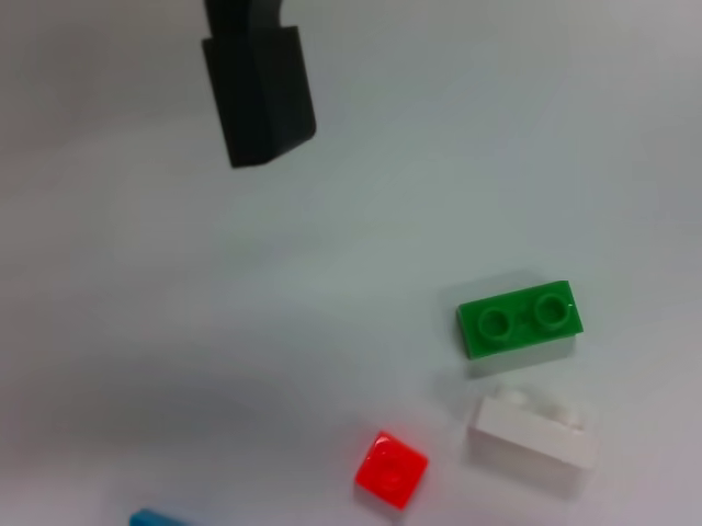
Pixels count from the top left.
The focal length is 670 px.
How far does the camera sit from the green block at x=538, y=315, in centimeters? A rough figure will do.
18
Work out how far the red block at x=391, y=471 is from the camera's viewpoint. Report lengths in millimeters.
183
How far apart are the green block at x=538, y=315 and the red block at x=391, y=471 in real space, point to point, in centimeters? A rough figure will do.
6
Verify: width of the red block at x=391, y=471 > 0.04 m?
No
